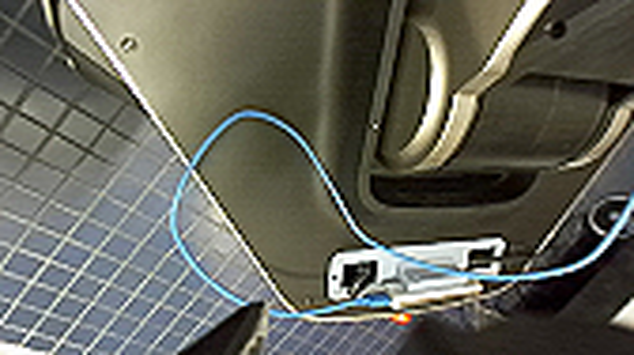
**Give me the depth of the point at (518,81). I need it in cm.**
22.1 cm

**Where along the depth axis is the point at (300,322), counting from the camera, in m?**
0.831 m

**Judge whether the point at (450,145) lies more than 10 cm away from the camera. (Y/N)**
Y

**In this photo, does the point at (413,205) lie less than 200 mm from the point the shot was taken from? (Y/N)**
N

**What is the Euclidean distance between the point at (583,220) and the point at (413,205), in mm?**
1012 mm

